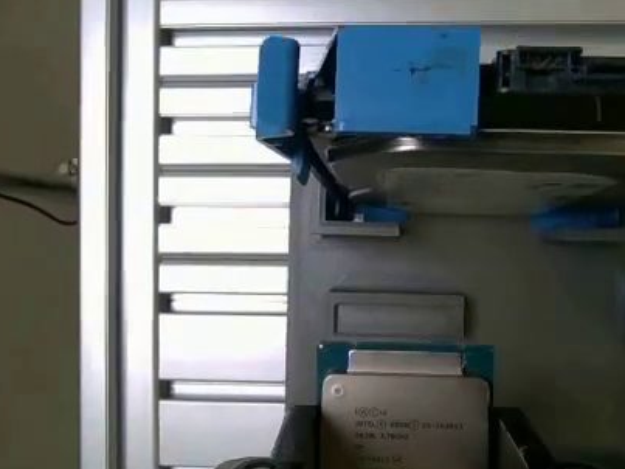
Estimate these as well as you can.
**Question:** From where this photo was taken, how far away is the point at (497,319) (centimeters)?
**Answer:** 25.3

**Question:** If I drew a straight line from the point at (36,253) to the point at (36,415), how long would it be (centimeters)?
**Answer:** 30.4

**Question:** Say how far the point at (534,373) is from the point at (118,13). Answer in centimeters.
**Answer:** 24.5

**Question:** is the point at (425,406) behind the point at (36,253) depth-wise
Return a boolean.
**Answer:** False

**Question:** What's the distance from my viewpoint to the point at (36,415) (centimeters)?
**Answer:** 117.3

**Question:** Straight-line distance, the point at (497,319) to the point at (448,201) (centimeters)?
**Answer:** 7.5

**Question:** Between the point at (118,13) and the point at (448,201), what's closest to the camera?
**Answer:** point at (448,201)

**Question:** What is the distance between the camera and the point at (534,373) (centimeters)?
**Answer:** 25.1

